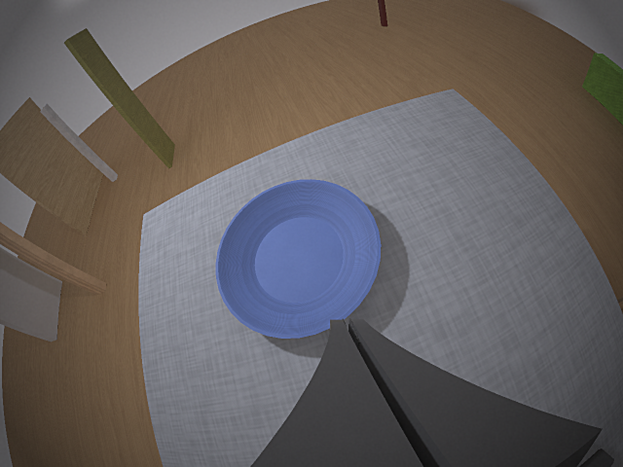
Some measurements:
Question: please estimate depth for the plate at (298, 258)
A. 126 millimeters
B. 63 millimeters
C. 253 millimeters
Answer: C.

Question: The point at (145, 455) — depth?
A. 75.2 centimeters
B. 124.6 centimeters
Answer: A.

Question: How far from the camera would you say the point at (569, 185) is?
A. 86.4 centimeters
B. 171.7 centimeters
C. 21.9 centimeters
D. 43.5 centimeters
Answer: A.

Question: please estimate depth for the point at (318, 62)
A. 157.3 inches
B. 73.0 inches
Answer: B.

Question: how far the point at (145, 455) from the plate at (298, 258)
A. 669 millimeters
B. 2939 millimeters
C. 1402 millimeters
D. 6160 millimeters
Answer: C.

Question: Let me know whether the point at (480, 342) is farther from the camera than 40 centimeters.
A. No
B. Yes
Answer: A.

